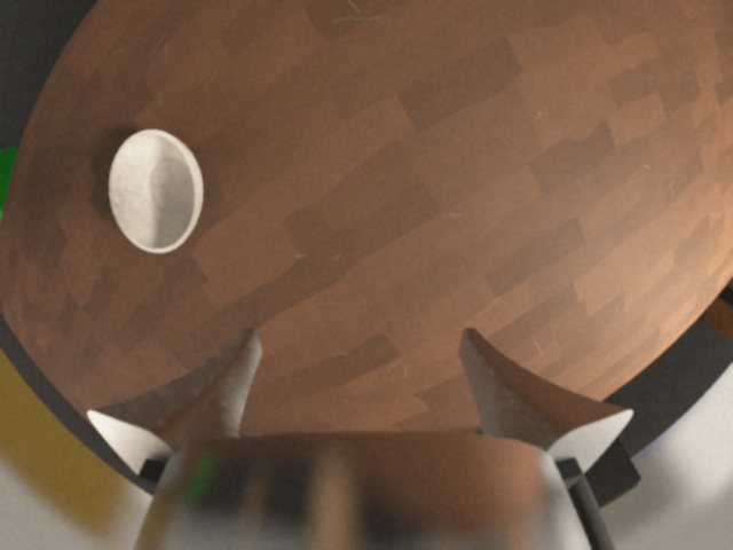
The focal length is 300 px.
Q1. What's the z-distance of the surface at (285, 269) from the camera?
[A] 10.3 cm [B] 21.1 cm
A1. B

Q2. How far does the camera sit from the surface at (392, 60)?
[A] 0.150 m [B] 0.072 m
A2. A

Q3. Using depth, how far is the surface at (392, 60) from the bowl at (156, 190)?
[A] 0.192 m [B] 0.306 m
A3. A

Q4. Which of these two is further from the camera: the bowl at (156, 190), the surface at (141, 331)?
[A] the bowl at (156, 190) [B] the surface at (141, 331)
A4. B

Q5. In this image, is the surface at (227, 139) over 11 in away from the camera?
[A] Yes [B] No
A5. B

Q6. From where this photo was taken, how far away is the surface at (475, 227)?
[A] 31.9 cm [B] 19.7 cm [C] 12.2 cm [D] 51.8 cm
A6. B

